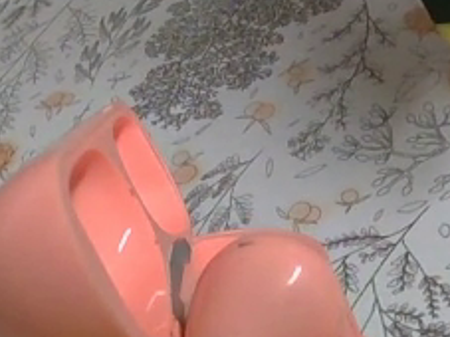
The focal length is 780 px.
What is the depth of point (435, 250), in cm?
27.8
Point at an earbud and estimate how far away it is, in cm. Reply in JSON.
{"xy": [270, 312], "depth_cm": 7.3}
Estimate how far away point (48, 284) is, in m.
0.068
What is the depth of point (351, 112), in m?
0.343
